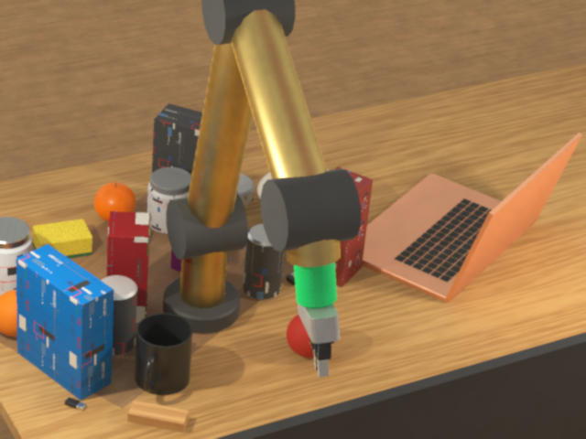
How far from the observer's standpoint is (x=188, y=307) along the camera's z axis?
9.412 ft

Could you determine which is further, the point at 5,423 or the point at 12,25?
the point at 12,25

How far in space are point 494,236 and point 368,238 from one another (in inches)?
10.18

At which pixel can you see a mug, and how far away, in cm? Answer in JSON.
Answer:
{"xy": [163, 354], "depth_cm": 268.1}

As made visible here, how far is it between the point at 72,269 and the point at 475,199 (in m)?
0.927

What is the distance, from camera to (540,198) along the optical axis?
313.7 cm

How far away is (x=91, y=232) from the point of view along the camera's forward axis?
3.091 m

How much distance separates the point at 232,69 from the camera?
2528 mm

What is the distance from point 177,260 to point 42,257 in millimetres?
367

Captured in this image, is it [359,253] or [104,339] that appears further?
[359,253]

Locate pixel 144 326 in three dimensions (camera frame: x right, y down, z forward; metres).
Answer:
(-0.240, 0.173, 2.738)

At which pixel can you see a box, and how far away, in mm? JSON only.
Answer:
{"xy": [130, 251], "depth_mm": 2795}

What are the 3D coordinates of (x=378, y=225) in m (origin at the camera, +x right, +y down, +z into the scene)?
(0.160, 0.011, 3.167)

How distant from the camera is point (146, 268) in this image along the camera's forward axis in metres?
2.815

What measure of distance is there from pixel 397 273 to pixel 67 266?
658 mm

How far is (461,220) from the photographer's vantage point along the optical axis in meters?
3.201

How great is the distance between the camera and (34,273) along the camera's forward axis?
2.659m

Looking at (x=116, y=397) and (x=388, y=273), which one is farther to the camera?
(x=388, y=273)

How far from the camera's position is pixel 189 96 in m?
4.747
